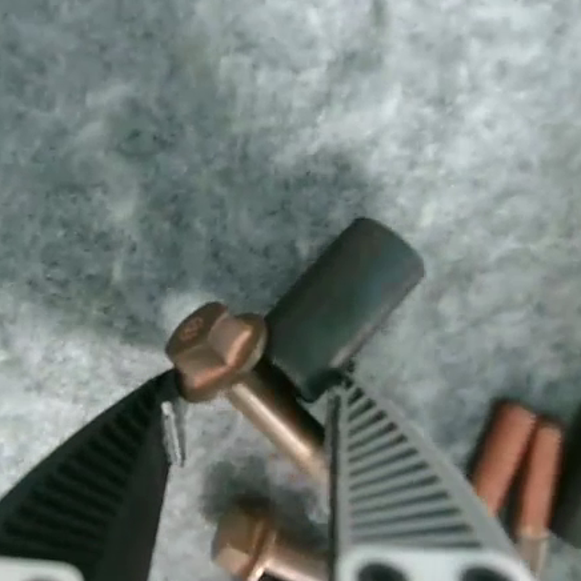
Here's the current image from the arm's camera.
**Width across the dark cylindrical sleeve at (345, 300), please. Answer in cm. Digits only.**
1.8

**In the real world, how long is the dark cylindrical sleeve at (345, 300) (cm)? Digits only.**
3.4

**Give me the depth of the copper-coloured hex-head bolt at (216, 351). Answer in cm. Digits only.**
10.1

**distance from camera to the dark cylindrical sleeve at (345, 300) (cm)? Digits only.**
11.5

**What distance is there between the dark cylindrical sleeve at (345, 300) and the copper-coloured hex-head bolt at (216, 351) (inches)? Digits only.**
1.2

